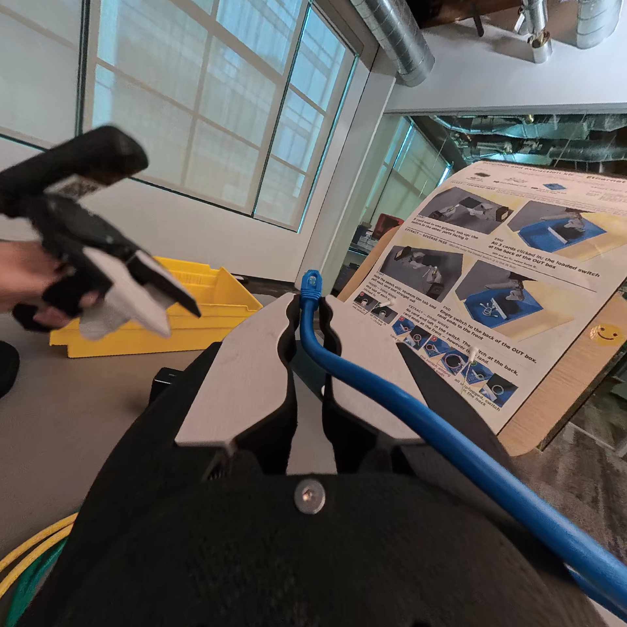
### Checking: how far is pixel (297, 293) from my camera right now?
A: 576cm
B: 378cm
B

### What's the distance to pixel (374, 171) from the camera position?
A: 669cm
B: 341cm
B

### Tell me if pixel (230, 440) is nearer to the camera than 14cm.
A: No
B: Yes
B

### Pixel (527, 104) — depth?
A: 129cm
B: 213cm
B

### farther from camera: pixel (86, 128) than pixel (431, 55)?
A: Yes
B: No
B

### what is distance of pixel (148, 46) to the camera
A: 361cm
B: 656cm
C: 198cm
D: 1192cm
C

